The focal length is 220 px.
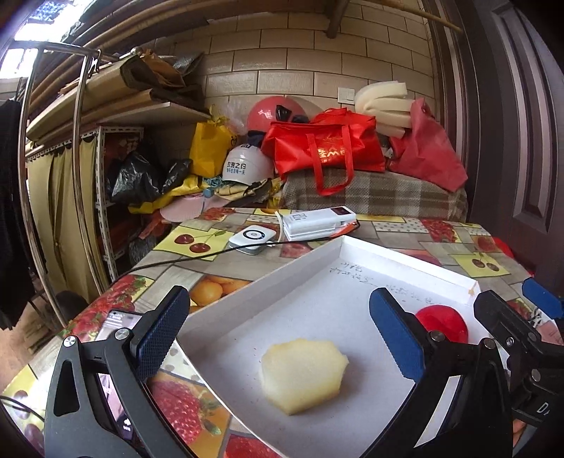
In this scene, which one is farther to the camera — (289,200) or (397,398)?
(289,200)

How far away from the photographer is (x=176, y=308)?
9.1cm

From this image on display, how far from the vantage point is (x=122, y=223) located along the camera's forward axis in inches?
32.28

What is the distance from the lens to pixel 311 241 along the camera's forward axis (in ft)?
1.406

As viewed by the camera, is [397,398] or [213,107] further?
[213,107]

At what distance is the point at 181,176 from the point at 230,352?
2.513 ft

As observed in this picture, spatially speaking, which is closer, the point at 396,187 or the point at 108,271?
the point at 396,187

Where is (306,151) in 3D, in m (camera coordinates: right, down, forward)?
(0.084, -0.250, 0.649)

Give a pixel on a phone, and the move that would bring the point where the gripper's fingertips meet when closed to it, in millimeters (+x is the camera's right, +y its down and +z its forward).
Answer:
(112,323), offset (-177, 64, 35)

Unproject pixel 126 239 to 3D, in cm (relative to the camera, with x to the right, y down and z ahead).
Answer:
(-72.5, 4.1, 84.7)

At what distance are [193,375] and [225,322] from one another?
6.3 centimetres

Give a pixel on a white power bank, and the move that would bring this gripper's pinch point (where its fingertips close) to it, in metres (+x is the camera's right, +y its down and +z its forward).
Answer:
(317,221), offset (0.075, -0.053, 0.295)

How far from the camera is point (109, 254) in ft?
2.417

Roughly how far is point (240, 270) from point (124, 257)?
33.38 inches

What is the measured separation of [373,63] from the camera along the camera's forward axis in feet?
2.553

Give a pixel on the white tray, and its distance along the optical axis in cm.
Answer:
(267, 278), 23.5 cm

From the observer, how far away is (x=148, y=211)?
2.786 feet

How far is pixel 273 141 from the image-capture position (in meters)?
0.686

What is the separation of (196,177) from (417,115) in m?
0.878

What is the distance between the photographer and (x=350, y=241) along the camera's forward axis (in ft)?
1.137
